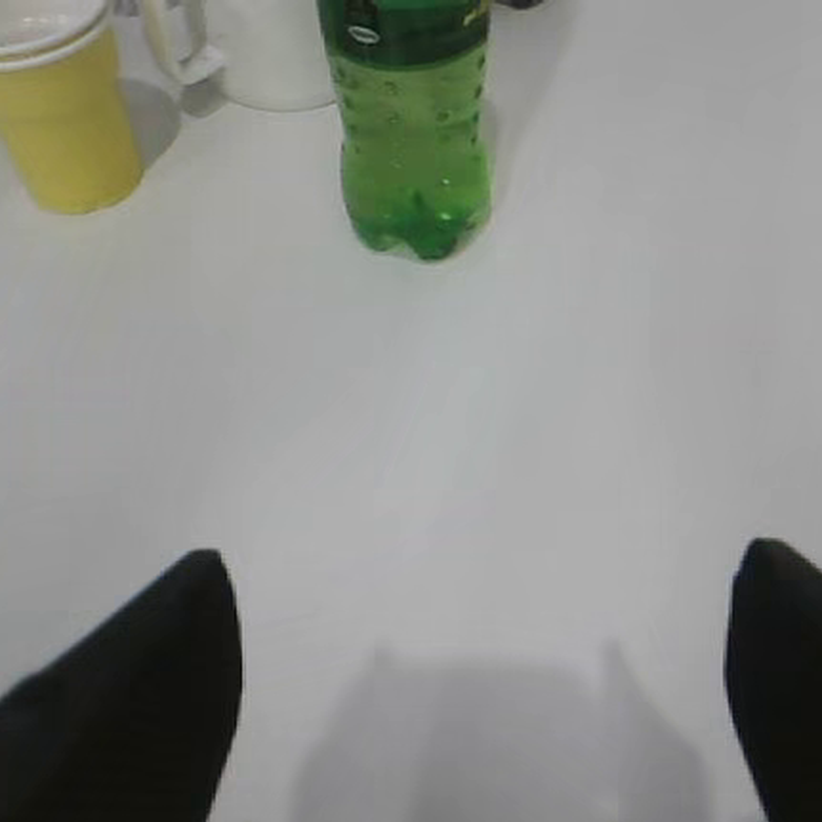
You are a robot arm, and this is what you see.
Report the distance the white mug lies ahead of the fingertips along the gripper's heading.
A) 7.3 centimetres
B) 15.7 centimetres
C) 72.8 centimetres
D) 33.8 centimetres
D
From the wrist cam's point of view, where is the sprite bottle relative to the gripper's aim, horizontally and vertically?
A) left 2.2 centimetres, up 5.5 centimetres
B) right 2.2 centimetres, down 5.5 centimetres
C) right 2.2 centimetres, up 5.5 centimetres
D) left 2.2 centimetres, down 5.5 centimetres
A
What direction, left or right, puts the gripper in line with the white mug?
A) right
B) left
B
